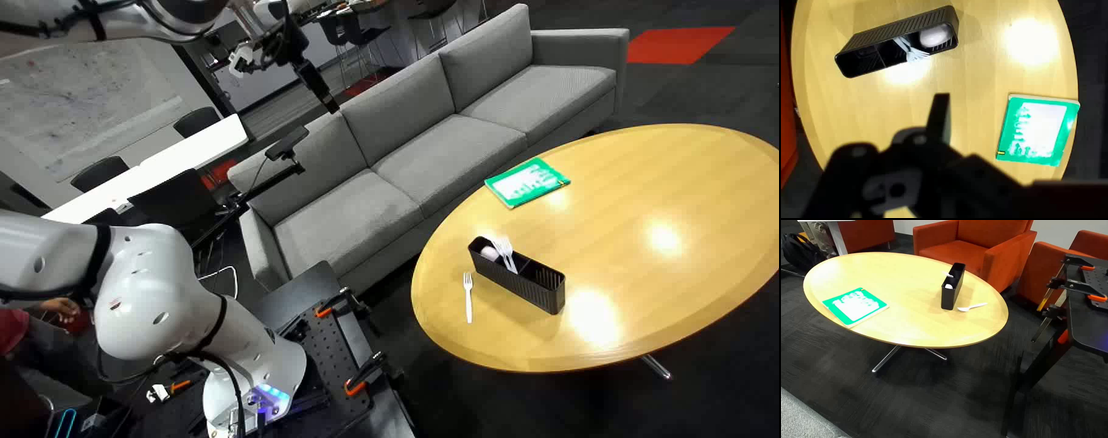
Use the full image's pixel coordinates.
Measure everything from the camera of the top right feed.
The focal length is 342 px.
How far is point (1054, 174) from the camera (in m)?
1.073
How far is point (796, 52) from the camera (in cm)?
82.1
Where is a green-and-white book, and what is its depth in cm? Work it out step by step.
Pixel: (1035, 130)
Opposite edges: (1003, 126), (1069, 134)
Size in pixels = sqrt((1069 - 1003)^2 + (134 - 126)^2) = 66 px
True size ≈ 19.7 cm
Distance = focal length * true size / size in pixels = 342 * 19.7 / 66 = 102.1 cm
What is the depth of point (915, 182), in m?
0.116
